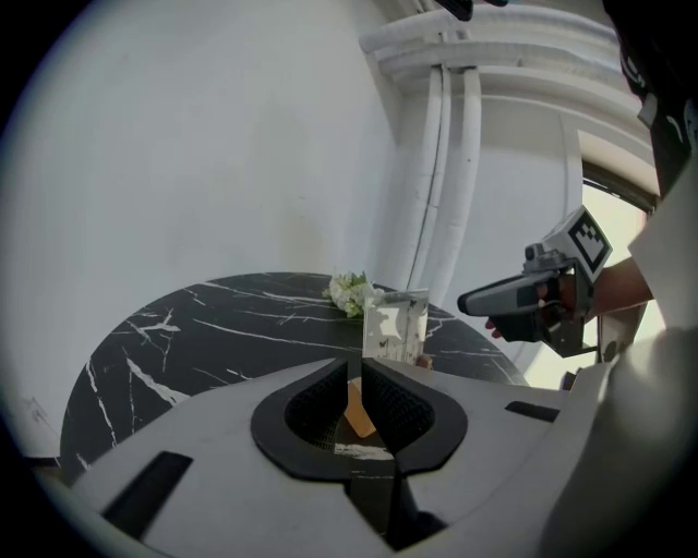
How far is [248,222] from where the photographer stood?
1.480ft

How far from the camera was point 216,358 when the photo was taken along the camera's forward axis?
17.7 centimetres

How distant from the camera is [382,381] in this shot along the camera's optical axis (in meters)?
0.085

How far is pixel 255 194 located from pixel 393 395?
583 millimetres

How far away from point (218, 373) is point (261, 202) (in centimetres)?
48.9

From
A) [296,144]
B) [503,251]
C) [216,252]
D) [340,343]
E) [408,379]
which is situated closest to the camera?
[408,379]

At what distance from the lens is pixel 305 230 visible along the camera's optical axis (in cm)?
62.4

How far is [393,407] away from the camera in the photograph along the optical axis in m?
0.074

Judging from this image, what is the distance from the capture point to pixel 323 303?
0.401 m

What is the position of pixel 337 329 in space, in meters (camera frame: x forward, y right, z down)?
(0.306, -0.027, 0.100)

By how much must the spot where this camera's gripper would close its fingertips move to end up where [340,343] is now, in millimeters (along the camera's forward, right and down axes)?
(158, -27, 59)

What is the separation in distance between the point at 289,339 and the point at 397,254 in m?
0.784

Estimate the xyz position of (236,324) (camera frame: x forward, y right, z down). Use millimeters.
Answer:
(255, -207, 84)

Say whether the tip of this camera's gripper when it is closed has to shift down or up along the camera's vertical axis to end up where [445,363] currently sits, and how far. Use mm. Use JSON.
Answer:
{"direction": "down", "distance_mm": 98}

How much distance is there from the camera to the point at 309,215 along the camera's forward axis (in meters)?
0.614

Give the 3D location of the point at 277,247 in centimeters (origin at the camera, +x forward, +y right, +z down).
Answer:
(55.5, -26.6, -10.7)

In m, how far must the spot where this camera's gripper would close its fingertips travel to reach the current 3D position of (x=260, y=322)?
0.248

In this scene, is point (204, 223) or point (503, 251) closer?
point (204, 223)

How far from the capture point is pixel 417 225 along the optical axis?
72.0cm

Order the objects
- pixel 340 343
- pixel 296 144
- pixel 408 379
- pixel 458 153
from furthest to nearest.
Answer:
1. pixel 458 153
2. pixel 296 144
3. pixel 340 343
4. pixel 408 379

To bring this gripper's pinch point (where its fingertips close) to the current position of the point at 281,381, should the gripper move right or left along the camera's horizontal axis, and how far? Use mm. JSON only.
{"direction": "left", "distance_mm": 43}

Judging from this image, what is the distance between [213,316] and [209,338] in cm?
6.8

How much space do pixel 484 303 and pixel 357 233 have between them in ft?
2.554

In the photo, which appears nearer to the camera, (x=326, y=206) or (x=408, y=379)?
(x=408, y=379)

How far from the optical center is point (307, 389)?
67mm

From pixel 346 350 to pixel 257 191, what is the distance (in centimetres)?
51.8
